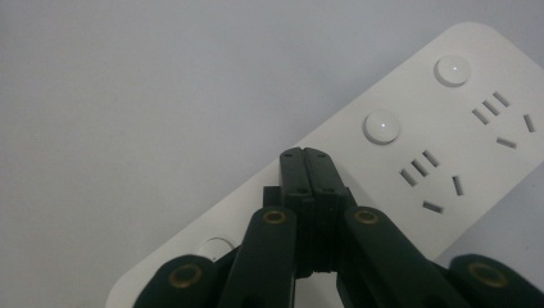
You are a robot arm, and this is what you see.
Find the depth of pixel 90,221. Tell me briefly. Close to 13.9 centimeters.
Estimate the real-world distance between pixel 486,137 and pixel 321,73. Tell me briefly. Around 8.4 centimeters, point to point.
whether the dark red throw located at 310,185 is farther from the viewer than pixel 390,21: This photo doesn't show any dark red throw.
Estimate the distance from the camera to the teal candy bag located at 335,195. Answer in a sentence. I don't see any teal candy bag in this image.
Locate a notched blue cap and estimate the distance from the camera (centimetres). The camera can't see the notched blue cap from here.
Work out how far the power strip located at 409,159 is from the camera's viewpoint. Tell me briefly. Estimated at 11.2 centimeters.
